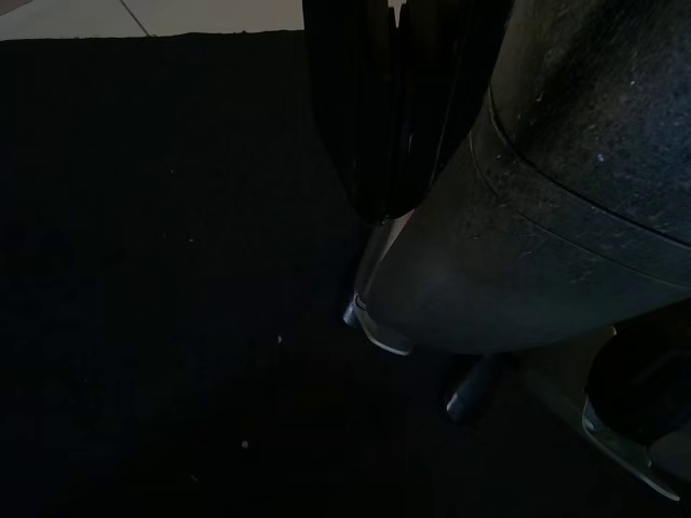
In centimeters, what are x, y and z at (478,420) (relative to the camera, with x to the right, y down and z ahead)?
(17.1, 20.5, 55.4)

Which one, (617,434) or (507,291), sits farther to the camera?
(617,434)

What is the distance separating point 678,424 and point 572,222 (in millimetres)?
243

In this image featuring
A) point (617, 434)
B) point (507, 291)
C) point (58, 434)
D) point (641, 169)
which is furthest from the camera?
point (58, 434)

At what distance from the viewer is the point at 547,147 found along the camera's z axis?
0.093 meters

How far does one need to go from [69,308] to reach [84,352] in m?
0.056

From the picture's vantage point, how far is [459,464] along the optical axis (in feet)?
1.778

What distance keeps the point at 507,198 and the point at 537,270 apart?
2.7 centimetres

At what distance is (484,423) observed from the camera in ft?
1.824

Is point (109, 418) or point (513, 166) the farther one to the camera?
point (109, 418)

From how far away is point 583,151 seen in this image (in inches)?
3.43

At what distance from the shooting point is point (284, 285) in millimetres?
535

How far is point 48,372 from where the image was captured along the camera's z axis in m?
0.478

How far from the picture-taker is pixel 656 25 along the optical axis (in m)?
0.071

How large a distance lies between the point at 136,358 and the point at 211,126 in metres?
0.313

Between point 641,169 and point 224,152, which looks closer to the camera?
point 641,169

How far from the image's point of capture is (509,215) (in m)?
0.109

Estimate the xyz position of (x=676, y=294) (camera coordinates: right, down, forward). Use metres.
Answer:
(0.085, 0.008, 0.109)

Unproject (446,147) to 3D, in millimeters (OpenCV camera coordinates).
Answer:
(18, -22, 78)

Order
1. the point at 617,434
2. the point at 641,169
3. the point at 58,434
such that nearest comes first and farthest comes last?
the point at 641,169 < the point at 617,434 < the point at 58,434

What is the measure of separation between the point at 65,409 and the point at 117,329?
4.05 inches

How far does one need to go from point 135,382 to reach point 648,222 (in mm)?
527

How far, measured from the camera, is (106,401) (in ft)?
1.573
